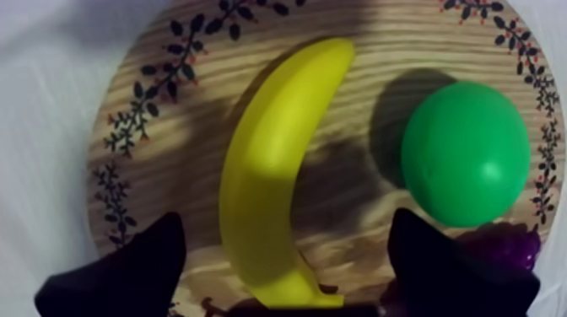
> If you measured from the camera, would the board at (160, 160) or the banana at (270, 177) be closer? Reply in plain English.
I'd say the banana.
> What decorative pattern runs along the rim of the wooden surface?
Dark leafy sprigs with red berries
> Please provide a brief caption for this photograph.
Banana and green object on decorated wood
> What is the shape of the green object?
The green object is rounded, resembling a slightly elongated ball.
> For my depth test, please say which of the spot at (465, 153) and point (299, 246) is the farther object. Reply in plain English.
That would be point (299, 246).
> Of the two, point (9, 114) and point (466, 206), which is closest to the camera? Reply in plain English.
Point (466, 206) is closest.
